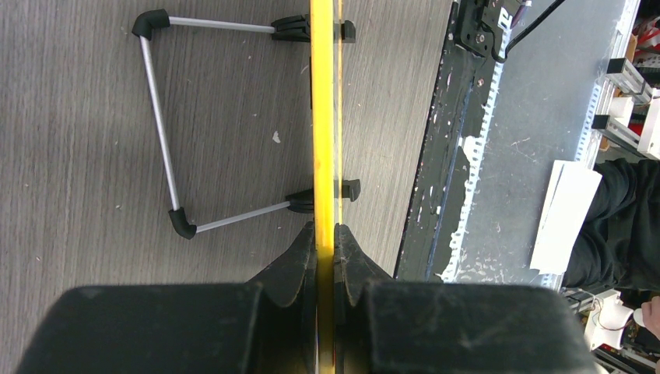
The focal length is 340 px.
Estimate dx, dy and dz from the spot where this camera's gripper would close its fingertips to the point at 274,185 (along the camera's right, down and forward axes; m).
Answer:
(-0.047, -0.021, 0.152)

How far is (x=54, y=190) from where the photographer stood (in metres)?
0.21

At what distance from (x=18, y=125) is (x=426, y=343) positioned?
25.9 cm

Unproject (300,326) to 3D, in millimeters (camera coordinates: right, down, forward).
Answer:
(-4, 19, 47)

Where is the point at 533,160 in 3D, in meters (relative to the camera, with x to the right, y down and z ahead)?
(0.347, -0.049, 0.568)

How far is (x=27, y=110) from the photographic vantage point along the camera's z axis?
0.20 m

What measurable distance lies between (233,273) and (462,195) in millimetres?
330

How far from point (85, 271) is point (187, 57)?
16.6 centimetres

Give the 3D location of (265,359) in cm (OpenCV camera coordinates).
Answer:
(-0.7, 1.9, 3.7)

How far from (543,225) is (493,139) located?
26.1cm

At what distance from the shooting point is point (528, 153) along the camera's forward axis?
1.818 ft

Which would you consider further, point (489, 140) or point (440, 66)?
point (489, 140)

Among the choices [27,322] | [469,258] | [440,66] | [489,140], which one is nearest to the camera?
[27,322]

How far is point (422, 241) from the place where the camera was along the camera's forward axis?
441 millimetres

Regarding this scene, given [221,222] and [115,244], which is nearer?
[115,244]

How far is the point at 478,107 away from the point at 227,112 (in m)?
0.34

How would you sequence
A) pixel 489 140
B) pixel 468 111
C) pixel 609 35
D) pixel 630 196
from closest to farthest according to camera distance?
pixel 468 111 → pixel 489 140 → pixel 609 35 → pixel 630 196

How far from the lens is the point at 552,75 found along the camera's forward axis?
0.55m

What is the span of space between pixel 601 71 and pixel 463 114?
1.459 ft

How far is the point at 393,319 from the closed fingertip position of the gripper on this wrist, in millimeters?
119

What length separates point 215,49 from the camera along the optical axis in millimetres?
250

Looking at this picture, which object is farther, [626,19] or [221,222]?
[626,19]

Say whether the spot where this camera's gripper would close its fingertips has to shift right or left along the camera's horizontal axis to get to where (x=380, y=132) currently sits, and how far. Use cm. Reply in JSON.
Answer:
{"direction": "right", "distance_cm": 5.8}

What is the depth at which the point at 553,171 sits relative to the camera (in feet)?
2.03

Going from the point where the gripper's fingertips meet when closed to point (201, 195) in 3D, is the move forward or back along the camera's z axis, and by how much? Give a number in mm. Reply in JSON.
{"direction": "forward", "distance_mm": 116}

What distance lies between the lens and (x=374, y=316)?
0.03 meters

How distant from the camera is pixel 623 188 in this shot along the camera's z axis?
3.016 feet
